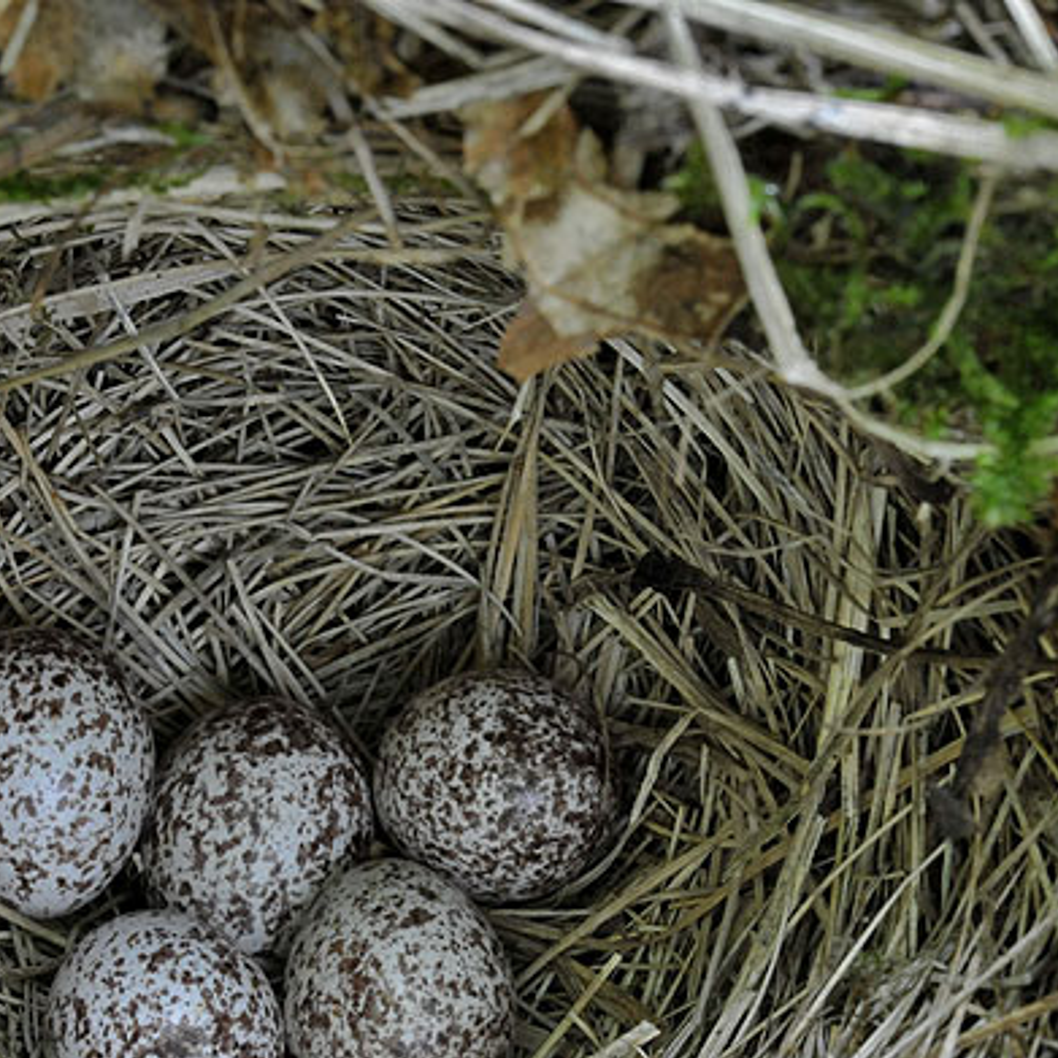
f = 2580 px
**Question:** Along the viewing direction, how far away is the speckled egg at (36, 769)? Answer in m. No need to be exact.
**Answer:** Depth: 0.14 meters.

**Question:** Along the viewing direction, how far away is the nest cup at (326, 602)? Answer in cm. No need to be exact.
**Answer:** Roughly 15 centimeters.

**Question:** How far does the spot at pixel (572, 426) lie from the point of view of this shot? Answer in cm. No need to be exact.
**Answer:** 14 centimeters.

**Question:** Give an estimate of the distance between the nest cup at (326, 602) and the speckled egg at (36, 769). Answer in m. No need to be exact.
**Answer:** 0.02 meters

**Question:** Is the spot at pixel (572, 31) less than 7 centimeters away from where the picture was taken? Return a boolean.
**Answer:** false

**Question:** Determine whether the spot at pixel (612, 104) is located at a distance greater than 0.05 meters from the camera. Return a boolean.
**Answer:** true

